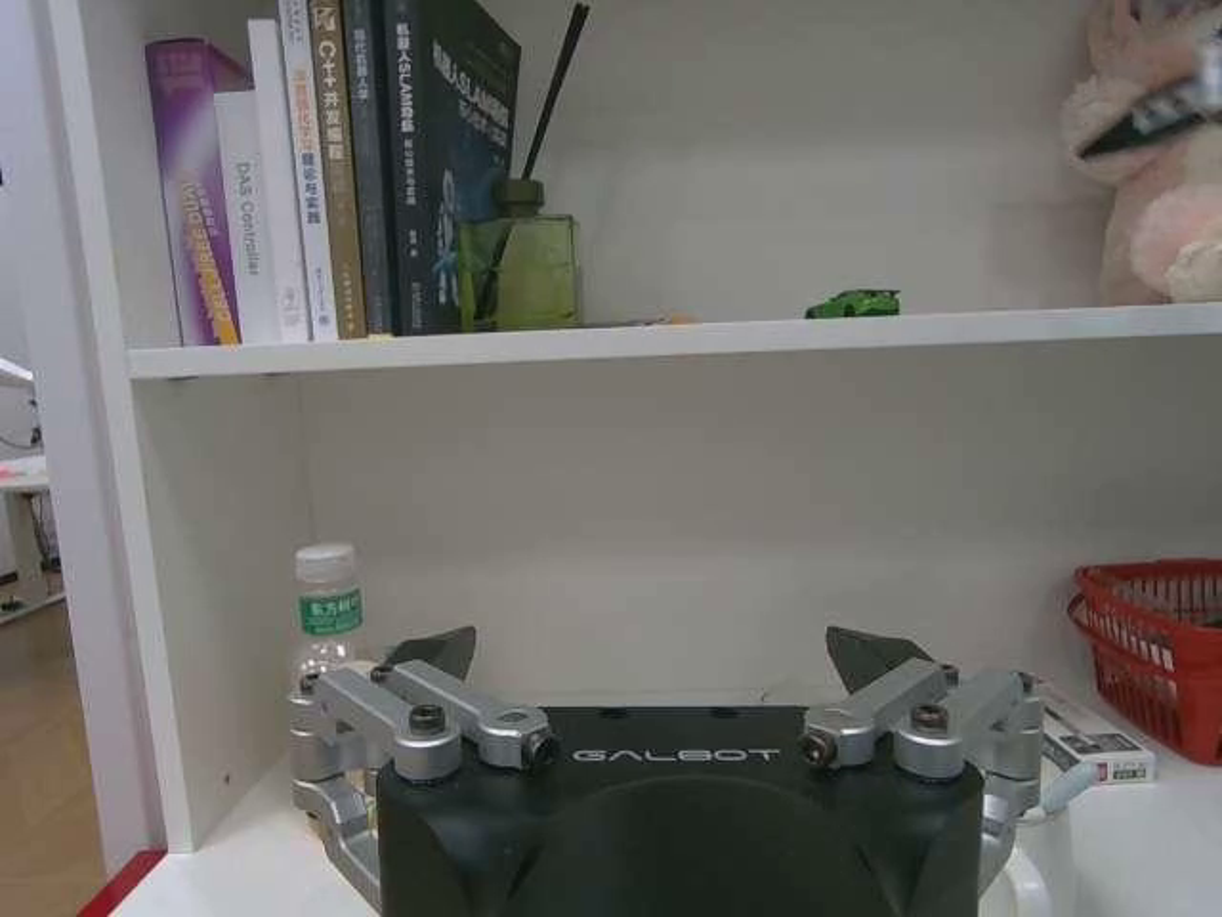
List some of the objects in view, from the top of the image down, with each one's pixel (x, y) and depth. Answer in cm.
book: [327, 29]; 48.8 cm
book: [369, 29]; 48.6 cm
book: [186, 75]; 50.1 cm
book: [453, 79]; 54.7 cm
book: [237, 111]; 50.1 cm
book: [312, 140]; 49.9 cm
book: [281, 211]; 50.6 cm
pink plush toy: [1163, 237]; 50.7 cm
green glass bottle: [518, 270]; 57.0 cm
green toy car: [848, 304]; 54.5 cm
clear plastic bottle: [331, 598]; 51.8 cm
red plastic basket: [1154, 631]; 57.8 cm
white box: [1074, 734]; 58.6 cm

